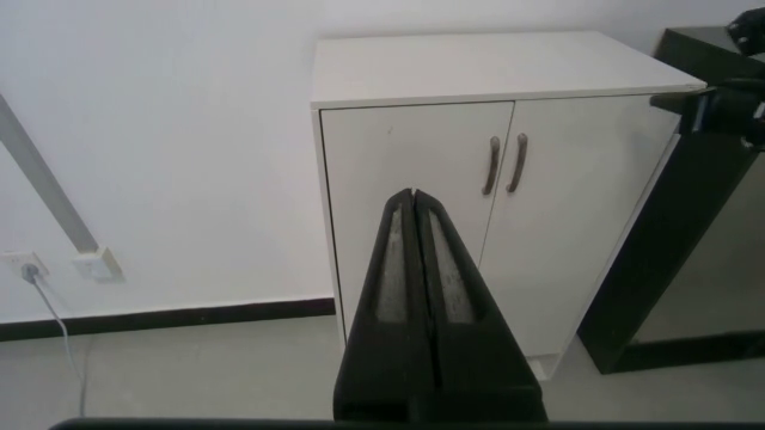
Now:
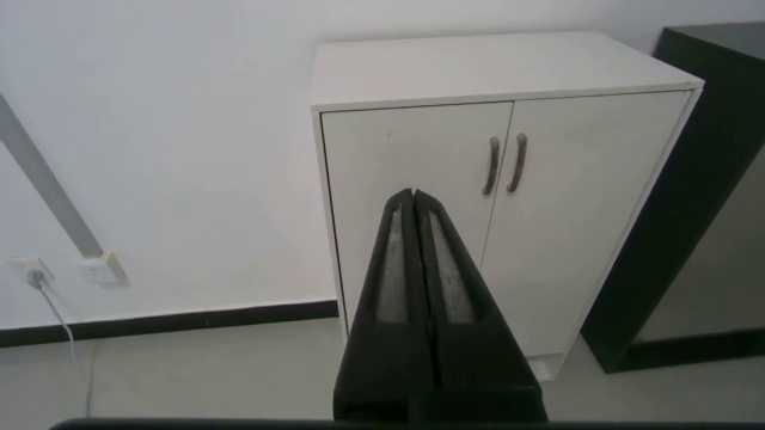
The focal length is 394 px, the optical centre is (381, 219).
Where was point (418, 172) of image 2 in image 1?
[417, 172]
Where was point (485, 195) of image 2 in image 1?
[485, 195]
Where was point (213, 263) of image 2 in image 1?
[209, 259]
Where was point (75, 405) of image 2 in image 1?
[69, 400]
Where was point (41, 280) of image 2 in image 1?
[35, 274]
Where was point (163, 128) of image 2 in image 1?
[160, 123]
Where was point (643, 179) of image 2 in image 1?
[643, 181]
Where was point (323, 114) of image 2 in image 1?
[322, 111]
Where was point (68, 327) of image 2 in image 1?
[62, 322]
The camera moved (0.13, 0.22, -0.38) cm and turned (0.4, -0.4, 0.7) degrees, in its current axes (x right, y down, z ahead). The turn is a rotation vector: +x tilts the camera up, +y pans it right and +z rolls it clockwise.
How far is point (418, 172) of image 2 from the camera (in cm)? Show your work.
Same point in image 1: (417, 172)
Lens distortion: small
Without the rotation = (417, 172) rotated by (-0.4, 0.4, -0.7) degrees = (419, 174)
Parallax in y = 174 - 172 = 2 px, too small to triangulate
Depth by eye ≈ 50.9 cm
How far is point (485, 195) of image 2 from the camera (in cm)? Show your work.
Same point in image 1: (485, 195)
Lens distortion: small
Without the rotation = (485, 195) rotated by (-0.4, 0.4, -0.7) degrees = (488, 196)
Parallax in x = 488 - 485 = 3 px, too small to triangulate
Depth by eye ≈ 55.1 cm
